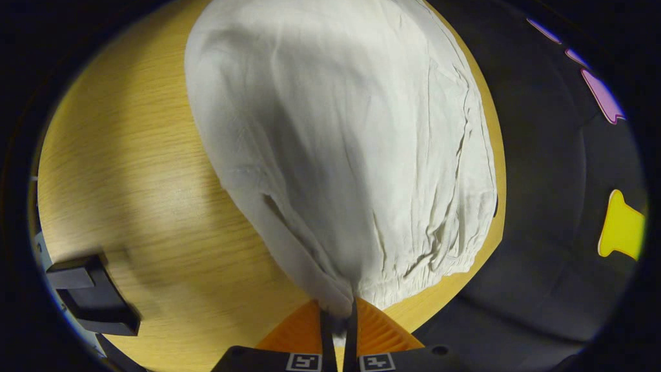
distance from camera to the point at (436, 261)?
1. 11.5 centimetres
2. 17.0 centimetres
2
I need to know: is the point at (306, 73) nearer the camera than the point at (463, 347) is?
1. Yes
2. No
1
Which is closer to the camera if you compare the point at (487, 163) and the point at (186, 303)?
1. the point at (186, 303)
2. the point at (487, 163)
1
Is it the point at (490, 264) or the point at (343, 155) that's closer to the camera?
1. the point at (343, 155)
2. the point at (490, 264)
1
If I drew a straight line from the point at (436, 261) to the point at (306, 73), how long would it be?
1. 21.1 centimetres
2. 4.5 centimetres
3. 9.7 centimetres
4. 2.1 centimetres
1
